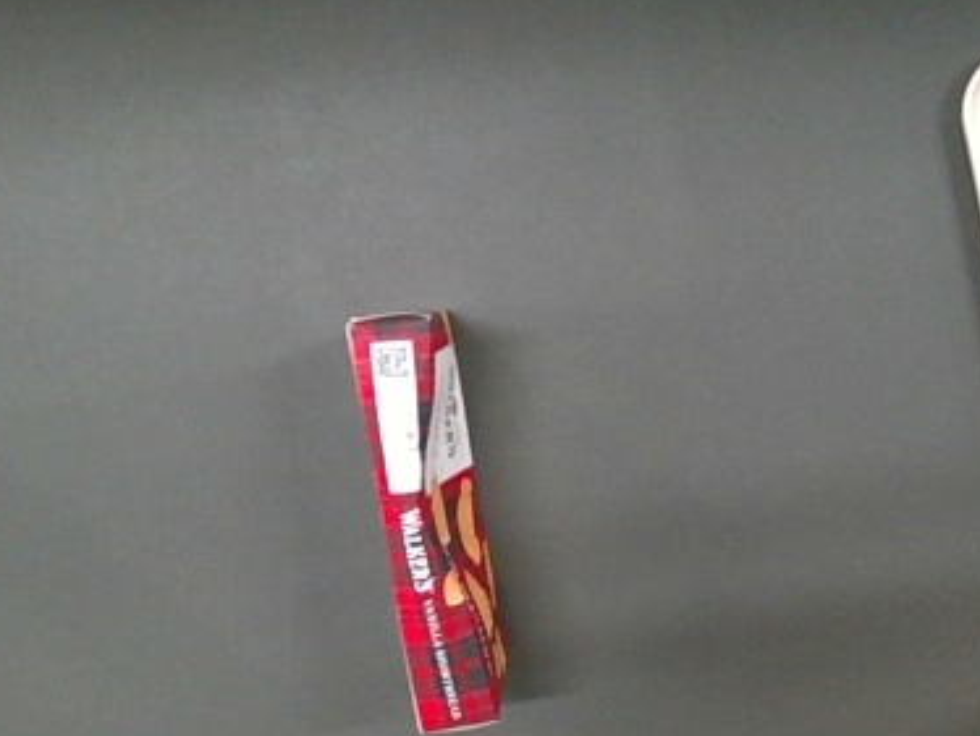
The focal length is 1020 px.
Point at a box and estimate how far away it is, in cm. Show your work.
Position in the image: (404, 349)
Edge pixels: (397, 316), (467, 727)
Apparent size = sqrt((467 - 397)^2 + (727 - 316)^2) = 417 px
Actual size ≈ 21.1 cm
Distance from the camera = focal length * actual size / apparent size = 1020 * 21.1 / 417 = 51.6 cm
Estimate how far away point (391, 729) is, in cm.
62.1
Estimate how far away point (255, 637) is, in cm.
61.1
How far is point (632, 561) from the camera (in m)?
0.60
